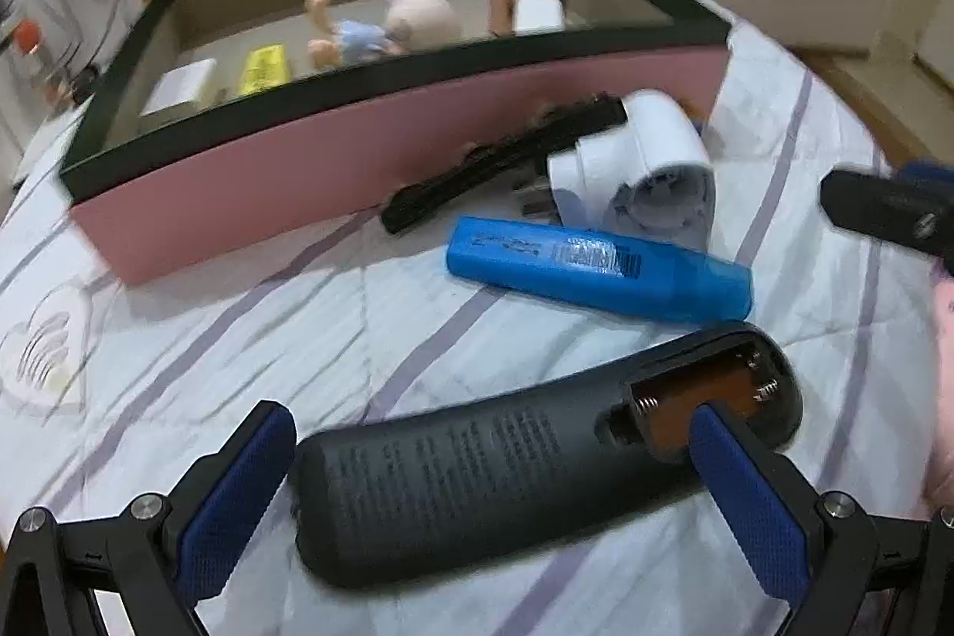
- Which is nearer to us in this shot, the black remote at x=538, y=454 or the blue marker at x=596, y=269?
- the black remote
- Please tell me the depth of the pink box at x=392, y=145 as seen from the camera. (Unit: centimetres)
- 16.2 centimetres
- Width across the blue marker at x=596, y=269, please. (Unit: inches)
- 1.0 inches
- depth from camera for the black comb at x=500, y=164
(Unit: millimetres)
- 168 millimetres
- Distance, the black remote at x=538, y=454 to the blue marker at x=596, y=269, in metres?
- 0.063 metres
